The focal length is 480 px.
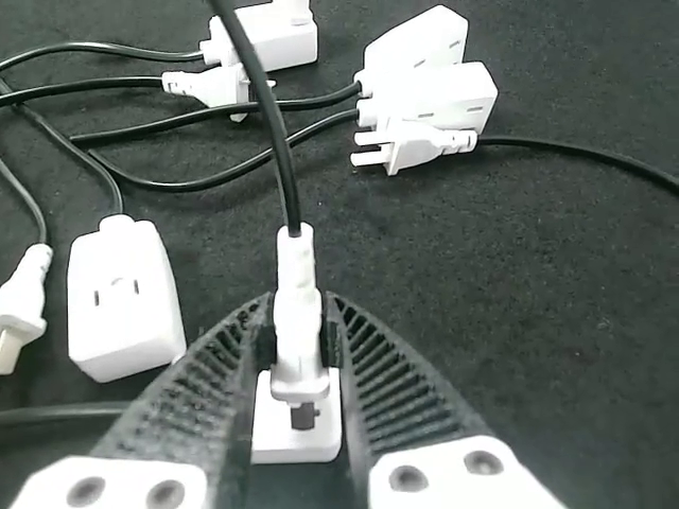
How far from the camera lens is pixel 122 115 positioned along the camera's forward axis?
0.741 ft

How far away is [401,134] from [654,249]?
0.107 metres

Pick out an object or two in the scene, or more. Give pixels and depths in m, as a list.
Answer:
- socket (303, 437): 0.136 m
- plug (296, 271): 0.110 m

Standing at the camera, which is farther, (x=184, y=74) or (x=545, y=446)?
(x=184, y=74)

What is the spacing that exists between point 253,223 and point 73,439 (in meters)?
0.094

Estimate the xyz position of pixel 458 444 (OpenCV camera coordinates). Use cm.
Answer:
(2.1, 3.3, 8.0)

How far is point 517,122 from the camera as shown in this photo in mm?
226

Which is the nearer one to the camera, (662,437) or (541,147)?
(662,437)

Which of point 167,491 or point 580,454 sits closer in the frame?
point 167,491

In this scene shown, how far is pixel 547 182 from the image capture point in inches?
8.09

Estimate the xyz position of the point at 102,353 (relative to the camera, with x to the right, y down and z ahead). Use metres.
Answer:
(-0.067, 0.031, 0.141)

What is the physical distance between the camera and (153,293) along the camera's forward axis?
0.496ft

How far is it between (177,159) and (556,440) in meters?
0.178

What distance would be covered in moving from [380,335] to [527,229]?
0.110 metres

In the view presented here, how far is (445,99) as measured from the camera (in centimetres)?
19.6

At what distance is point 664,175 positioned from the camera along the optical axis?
0.669 ft

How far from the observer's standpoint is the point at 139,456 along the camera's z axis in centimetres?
7.7

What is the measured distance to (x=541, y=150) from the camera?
0.216 meters
